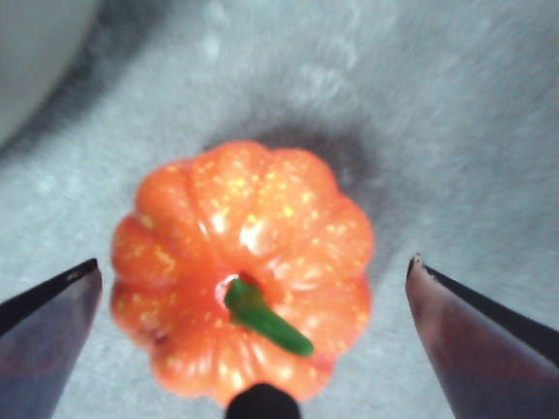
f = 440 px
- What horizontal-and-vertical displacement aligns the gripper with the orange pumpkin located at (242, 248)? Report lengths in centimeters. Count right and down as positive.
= -0.3, -1.5
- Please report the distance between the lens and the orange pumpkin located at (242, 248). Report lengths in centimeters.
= 11.6
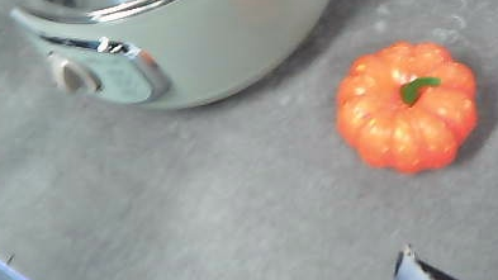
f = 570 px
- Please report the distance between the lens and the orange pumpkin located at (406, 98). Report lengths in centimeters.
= 33.4
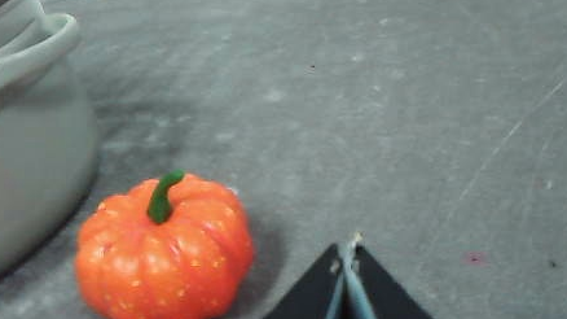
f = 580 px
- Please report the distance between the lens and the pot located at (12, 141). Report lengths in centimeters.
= 30.2
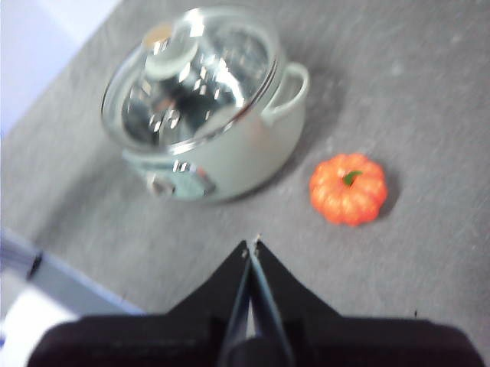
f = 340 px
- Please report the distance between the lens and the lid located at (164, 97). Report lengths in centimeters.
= 51.9
